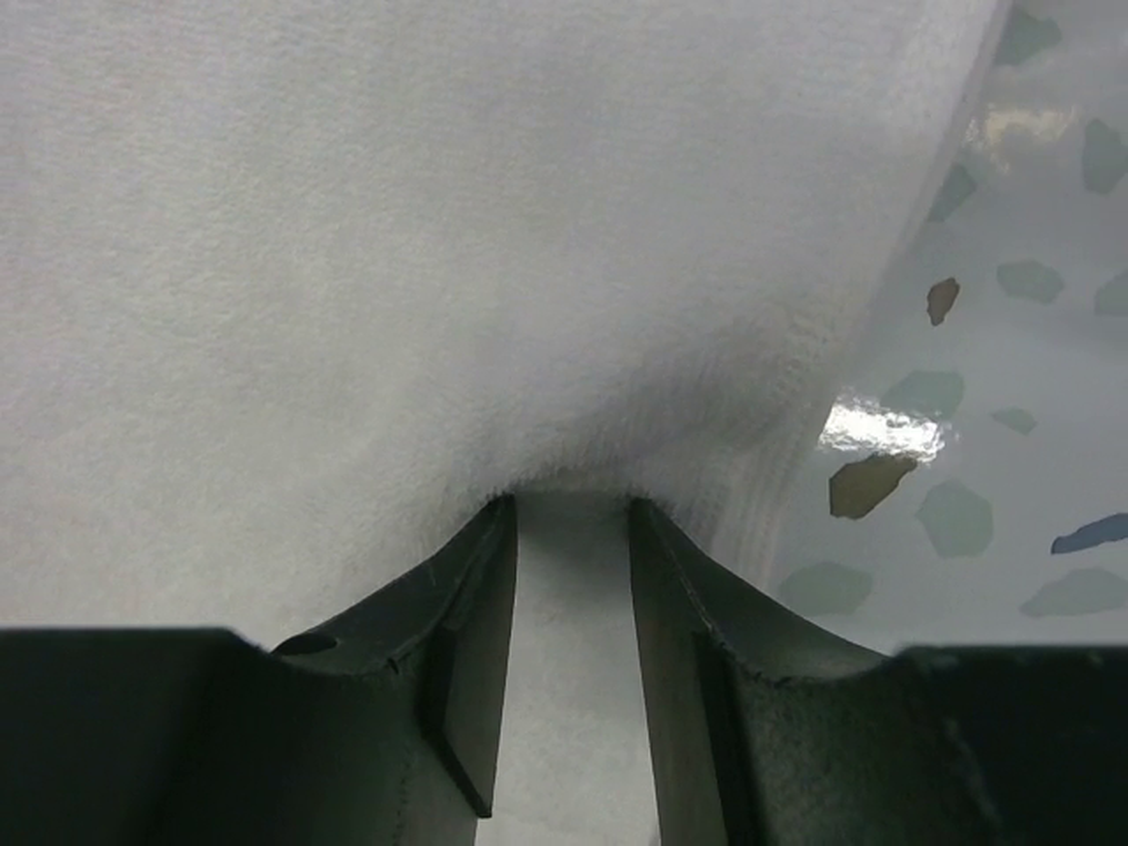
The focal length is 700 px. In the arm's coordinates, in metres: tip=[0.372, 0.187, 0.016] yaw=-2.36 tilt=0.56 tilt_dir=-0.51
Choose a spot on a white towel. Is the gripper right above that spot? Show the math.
White towel: pixel (362, 268)
Going straight down, the gripper lands at: (574, 509)
Error right in the picture ≈ -0.045 m
Error up in the picture ≈ 0.051 m
Picture right, in the arm's axes = (cos(yaw), sin(yaw)) = (cos(-2.36), sin(-2.36)) = (-0.710, -0.704)
Picture up, in the arm's axes = (-sin(yaw), cos(yaw)) = (0.704, -0.710)
Move = error right × picture right + error up × picture up = -0.045 × (-0.710, -0.704) + 0.051 × (0.704, -0.710) = (0.068, -0.005) m
Goal = tip + move = (0.372, 0.187) + (0.068, -0.005) = (0.440, 0.182) m
Distance to move = √(0.068² + (-0.005)²) = 0.068 m
Lined up (within 0.02 m)? 0.068 ≥ 0.02, so no
